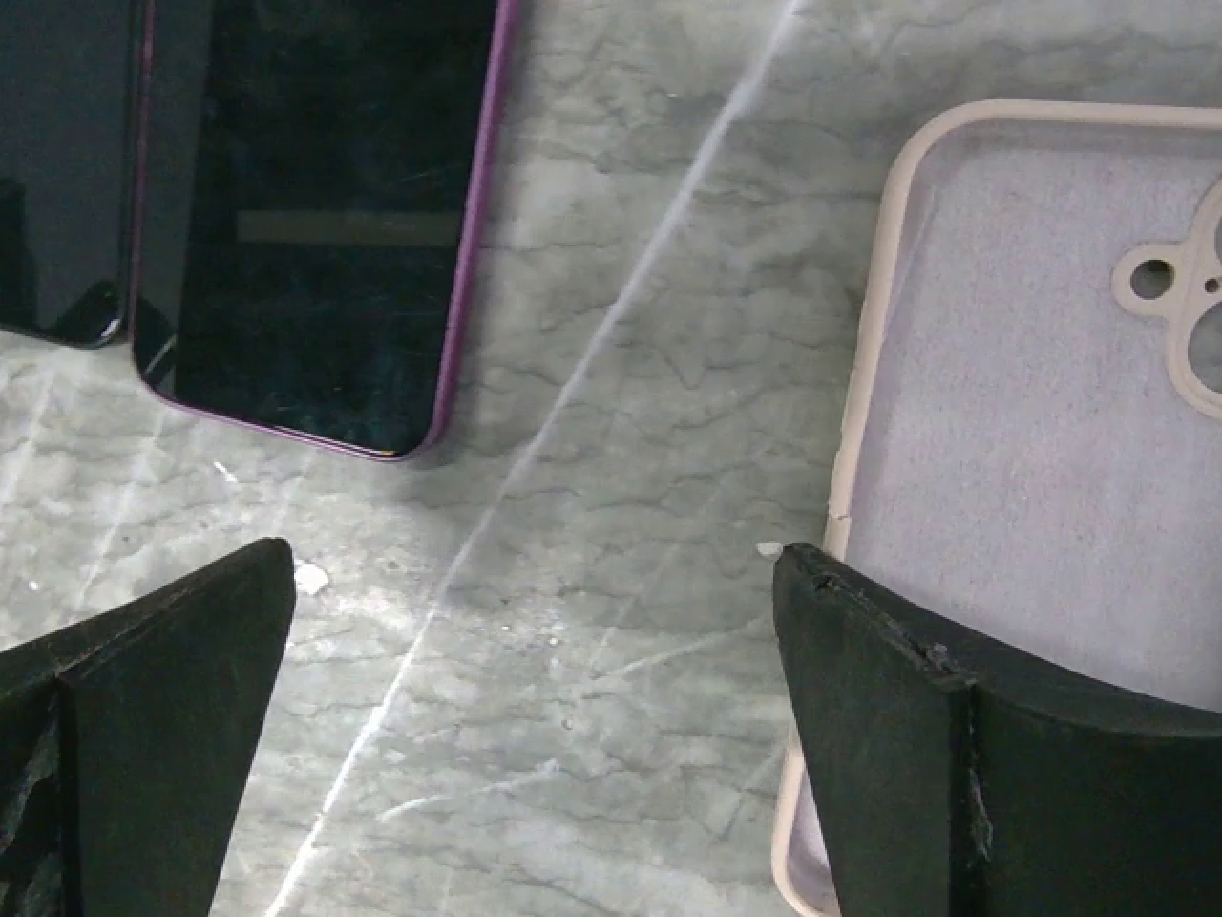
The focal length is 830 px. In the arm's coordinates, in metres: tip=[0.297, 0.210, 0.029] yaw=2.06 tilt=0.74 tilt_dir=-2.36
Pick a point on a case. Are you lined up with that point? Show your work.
Case: pixel (1104, 396)
Going straight down, the gripper lands at: (561, 532)
Error right in the image ≈ 0.096 m
Error up in the image ≈ 0.029 m
Image right, in the arm's axes = (cos(yaw), sin(yaw)) = (cos(2.06), sin(2.06)) = (-0.470, 0.883)
Image up, in the arm's axes = (-sin(yaw), cos(yaw)) = (-0.883, -0.470)
Move = error right × image right + error up × image up = 0.096 × (-0.470, 0.883) + 0.029 × (-0.883, -0.470) = (-0.071, 0.071) m
New position = tip + move = (0.297, 0.210) + (-0.071, 0.071) = (0.226, 0.281) m
Distance to move = √((-0.071)² + 0.071²) = 0.100 m
Lined up (within 0.02 m)? 0.100 ≥ 0.02, so no
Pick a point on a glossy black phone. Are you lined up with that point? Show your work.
Glossy black phone: pixel (321, 100)
Going straight down, the gripper lands at: (561, 532)
Error right in the image ≈ -0.042 m
Error up in the image ≈ 0.082 m
Image right, in the arm's axes = (cos(yaw), sin(yaw)) = (cos(2.06), sin(2.06)) = (-0.470, 0.883)
Image up, in the arm's axes = (-sin(yaw), cos(yaw)) = (-0.883, -0.470)
Move = error right × image right + error up × image up = -0.042 × (-0.470, 0.883) + 0.082 × (-0.883, -0.470) = (-0.053, -0.076) m
New position = tip + move = (0.297, 0.210) + (-0.053, -0.076) = (0.244, 0.134) m
Distance to move = √((-0.053)² + (-0.076)²) = 0.093 m
Lined up (within 0.02 m)? 0.093 ≥ 0.02, so no
